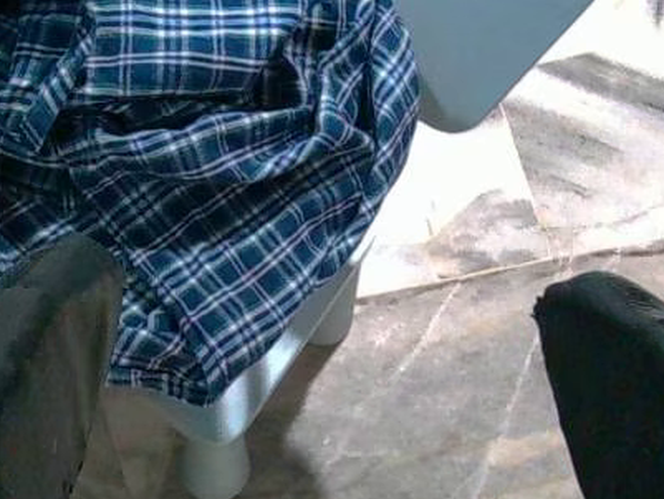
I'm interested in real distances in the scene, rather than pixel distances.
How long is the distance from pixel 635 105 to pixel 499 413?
1.853 ft

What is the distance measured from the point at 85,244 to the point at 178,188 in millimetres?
212

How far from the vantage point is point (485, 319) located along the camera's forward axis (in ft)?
2.942

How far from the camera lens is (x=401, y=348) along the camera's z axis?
85.7 cm

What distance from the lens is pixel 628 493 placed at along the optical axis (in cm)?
8.2

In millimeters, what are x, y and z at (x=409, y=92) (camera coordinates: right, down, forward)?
(37, -75, 328)

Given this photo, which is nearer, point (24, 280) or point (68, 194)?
point (24, 280)

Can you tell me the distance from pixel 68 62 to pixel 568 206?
34.16 inches

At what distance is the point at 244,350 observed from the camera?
0.274m

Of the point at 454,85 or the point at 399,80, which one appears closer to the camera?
the point at 399,80

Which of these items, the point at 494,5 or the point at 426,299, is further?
the point at 426,299

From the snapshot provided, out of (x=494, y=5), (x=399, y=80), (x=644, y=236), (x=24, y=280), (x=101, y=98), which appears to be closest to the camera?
(x=24, y=280)

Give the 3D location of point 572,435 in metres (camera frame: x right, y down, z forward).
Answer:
(0.034, 0.027, 0.098)

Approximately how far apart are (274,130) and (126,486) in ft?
1.919

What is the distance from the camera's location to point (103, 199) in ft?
0.941

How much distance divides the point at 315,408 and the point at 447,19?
0.505 m

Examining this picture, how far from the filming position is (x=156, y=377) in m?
0.271

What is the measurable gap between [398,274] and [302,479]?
0.295 meters

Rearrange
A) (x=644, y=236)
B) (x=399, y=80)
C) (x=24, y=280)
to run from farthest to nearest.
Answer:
(x=644, y=236) > (x=399, y=80) > (x=24, y=280)

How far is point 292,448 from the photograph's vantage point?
0.781 meters

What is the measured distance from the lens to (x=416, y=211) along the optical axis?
0.947 meters

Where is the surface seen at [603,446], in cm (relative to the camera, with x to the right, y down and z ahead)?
(3.5, 2.5, 8.8)

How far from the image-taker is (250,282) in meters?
0.289
